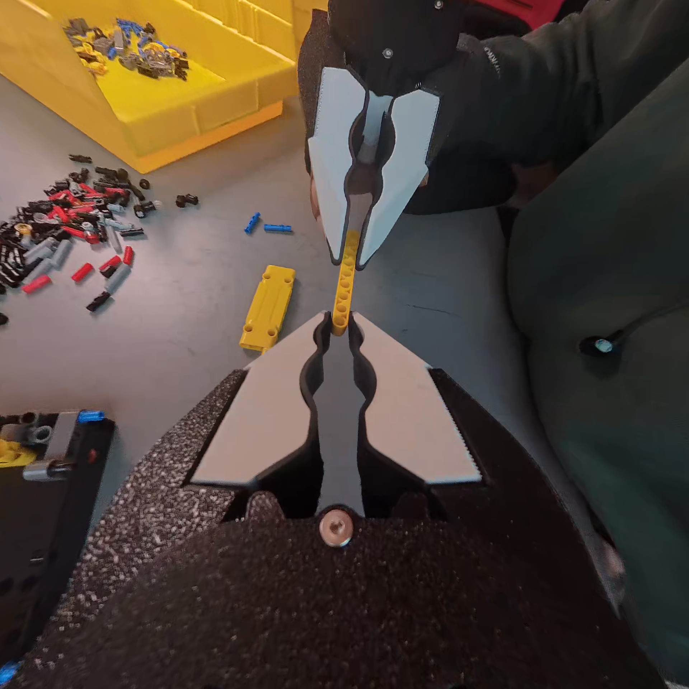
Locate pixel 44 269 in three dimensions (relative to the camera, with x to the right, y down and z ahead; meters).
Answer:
(-0.210, -0.053, 0.203)

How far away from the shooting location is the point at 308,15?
1.010 ft

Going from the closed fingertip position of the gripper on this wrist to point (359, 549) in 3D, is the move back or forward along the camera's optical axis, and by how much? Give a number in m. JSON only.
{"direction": "back", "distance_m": 0.103}

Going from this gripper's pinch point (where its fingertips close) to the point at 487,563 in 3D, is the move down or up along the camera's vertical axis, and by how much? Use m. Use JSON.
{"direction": "down", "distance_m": 0.051}

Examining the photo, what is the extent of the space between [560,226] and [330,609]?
262 millimetres

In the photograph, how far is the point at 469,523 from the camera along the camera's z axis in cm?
5.6

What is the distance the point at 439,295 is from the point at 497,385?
0.088 m

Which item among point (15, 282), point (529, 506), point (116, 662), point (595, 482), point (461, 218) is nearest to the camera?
point (116, 662)

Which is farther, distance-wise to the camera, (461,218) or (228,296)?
(461,218)

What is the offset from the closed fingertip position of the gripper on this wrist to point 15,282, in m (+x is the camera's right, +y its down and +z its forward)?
(-0.219, -0.027, 0.040)

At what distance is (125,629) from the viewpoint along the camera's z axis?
4.1 centimetres

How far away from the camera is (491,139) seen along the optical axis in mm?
287

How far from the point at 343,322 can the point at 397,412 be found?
2.56 inches

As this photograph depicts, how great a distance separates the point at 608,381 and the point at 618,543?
0.282ft

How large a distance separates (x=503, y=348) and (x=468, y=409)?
180 mm

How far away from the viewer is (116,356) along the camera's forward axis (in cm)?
18.5

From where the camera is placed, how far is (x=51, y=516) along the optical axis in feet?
0.408

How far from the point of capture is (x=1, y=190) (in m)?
0.232

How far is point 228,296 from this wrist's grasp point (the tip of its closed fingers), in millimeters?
112

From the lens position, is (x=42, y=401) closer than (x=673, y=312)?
No

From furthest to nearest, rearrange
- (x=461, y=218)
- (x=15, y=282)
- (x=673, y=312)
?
(x=461, y=218) > (x=15, y=282) > (x=673, y=312)

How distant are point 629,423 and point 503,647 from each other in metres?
0.166

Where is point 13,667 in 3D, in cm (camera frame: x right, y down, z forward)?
(-11.6, 11.3, 10.1)

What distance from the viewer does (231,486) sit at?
0.063 meters

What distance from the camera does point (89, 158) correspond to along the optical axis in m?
0.259

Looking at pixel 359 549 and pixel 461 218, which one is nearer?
pixel 359 549

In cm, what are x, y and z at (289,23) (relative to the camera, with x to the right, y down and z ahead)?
(-5.4, -31.5, 28.3)
